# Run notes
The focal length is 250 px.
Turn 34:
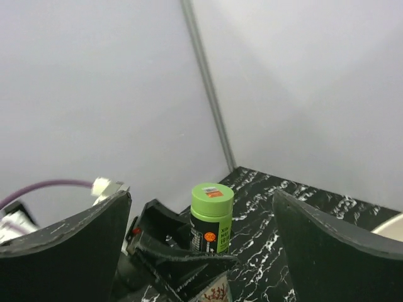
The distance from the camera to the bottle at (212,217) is 0.267 m.
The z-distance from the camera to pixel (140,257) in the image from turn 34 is 0.261 m.
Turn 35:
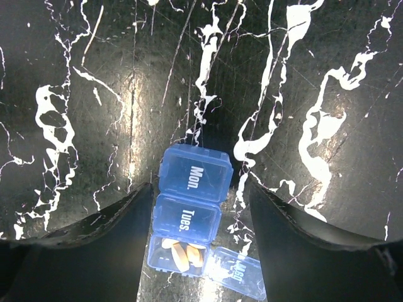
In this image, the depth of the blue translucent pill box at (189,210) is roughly 0.146 m.
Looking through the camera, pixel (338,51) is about 0.134 m away.
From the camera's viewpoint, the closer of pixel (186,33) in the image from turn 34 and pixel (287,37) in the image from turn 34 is pixel (287,37) in the image from turn 34.
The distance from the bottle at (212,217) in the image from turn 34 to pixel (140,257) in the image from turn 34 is 0.087 m.
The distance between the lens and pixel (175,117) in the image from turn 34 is 0.973 m.
